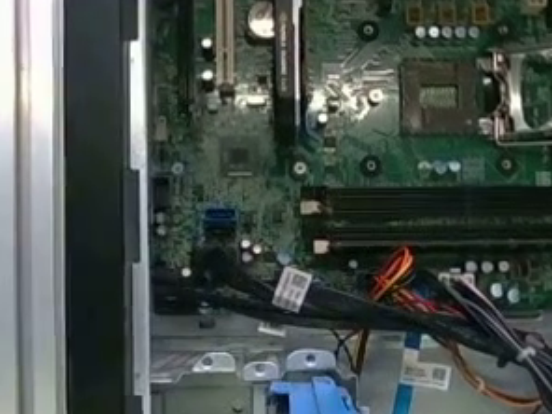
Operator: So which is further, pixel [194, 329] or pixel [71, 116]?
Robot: Pixel [194, 329].
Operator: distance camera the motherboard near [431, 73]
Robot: Approx. 41.7 cm.
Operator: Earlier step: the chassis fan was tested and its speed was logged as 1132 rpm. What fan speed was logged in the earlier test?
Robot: 1132 rpm
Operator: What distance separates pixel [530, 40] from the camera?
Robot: Approx. 42.0 cm.
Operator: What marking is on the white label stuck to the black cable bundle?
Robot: A dark printed code
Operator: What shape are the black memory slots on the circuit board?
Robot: Long, narrow rectangles
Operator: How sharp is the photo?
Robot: The photo is somewhat blurry, so fine details and small print are hard to make out.
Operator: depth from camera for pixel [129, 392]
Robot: Approx. 24.3 cm.
